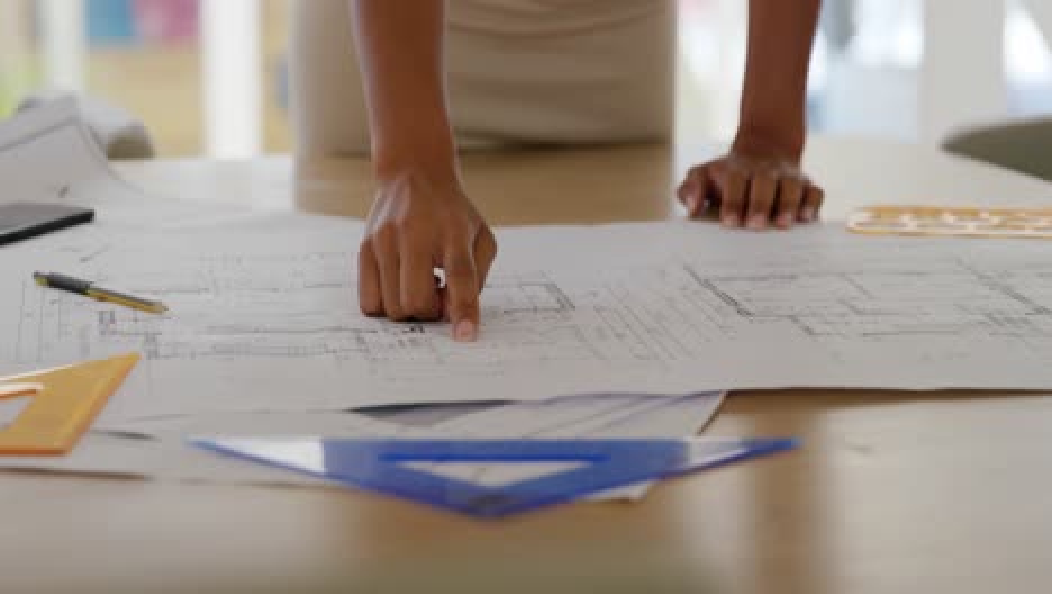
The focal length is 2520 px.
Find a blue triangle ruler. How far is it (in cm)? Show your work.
Location: (479, 451)
Endpoints: (192, 442), (794, 446)
Span in the image = √((794 − 192)² + (446 − 442)²) = 602 px
True span ≈ 28.5 cm
Distance = focal length × true span ÷ span in the image = 2520 × 28.5 ÷ 602 = 119.3 cm
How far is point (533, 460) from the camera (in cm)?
119.3
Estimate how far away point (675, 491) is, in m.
1.17
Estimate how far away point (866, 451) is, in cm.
122.6
